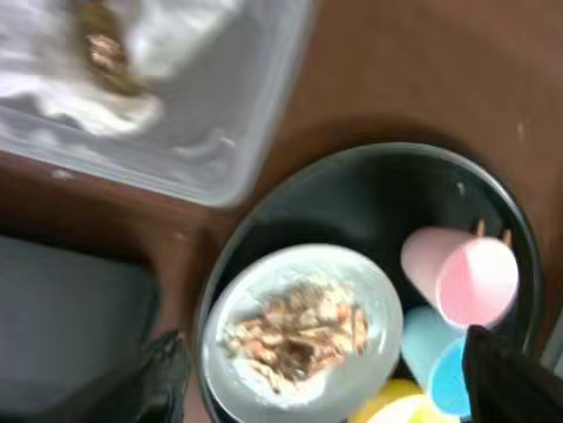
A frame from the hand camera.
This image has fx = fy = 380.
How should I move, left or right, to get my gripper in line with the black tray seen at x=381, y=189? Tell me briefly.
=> Right!
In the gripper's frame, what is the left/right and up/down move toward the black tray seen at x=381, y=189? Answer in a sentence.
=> Move 4.9 cm to the right and 6.9 cm down.
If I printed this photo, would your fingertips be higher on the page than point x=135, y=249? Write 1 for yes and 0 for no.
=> 0.
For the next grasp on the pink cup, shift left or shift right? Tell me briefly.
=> Right!
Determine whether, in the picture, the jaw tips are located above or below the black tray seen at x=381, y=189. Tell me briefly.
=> The jaw tips appear below the black tray seen at x=381, y=189 in the picture.
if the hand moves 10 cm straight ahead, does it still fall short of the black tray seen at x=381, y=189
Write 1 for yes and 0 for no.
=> 1
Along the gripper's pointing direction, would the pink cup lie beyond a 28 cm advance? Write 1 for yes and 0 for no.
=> 0
